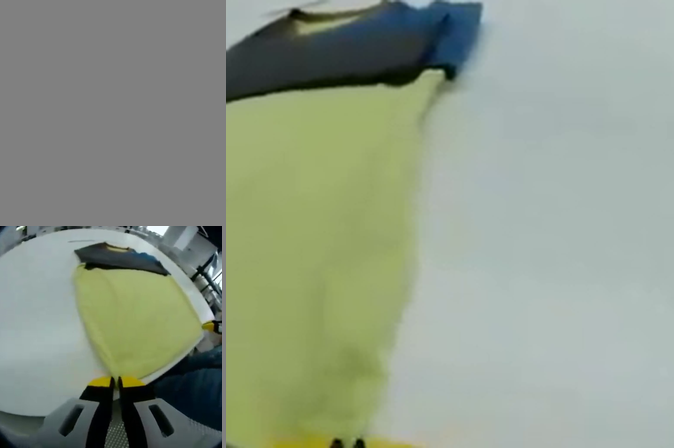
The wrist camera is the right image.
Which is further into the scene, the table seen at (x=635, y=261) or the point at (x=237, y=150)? The point at (x=237, y=150) is further.
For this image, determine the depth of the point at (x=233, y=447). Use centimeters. That's 10.1 cm.
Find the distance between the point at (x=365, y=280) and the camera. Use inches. Close to 5.7 in.
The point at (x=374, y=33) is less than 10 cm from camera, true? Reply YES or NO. NO.
